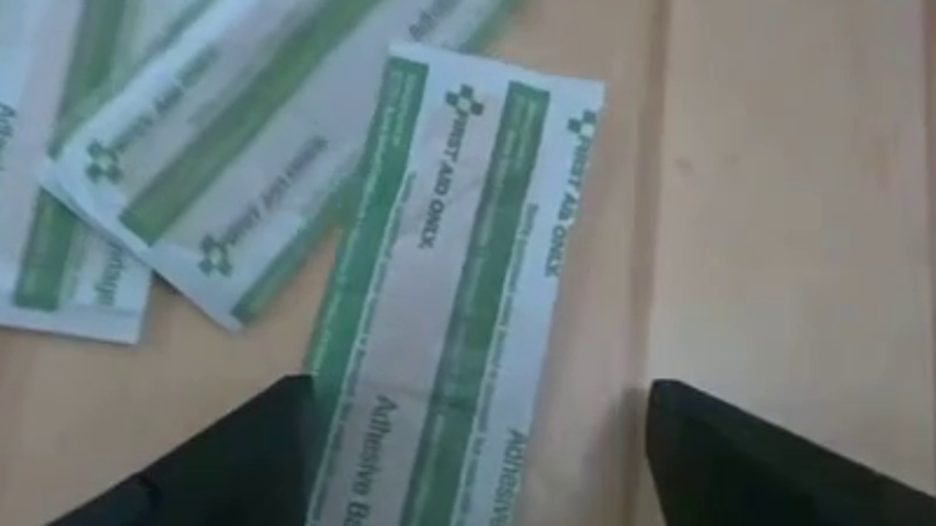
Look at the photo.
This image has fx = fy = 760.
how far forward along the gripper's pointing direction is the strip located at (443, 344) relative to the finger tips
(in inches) 0.3 inches
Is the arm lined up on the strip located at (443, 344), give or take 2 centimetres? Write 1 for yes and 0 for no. 1
